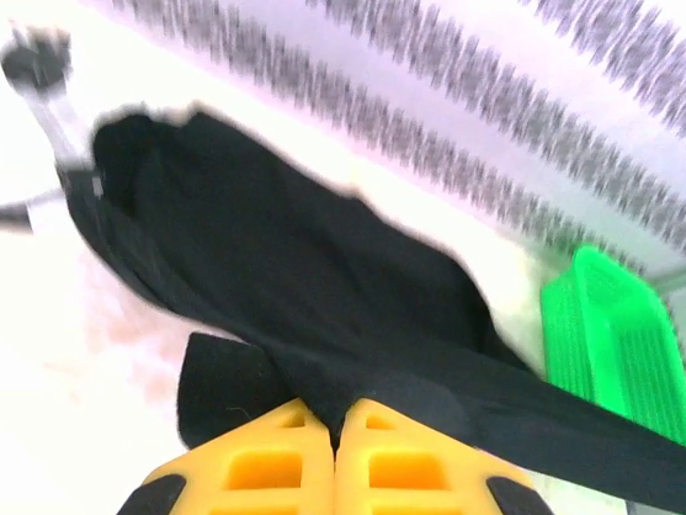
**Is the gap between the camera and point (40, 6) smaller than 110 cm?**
yes

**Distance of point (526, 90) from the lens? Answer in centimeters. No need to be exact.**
It's 59 cm away.

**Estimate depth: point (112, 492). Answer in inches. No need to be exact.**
Close to 15 in.

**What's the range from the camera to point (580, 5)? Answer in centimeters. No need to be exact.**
I'd estimate 50 cm.

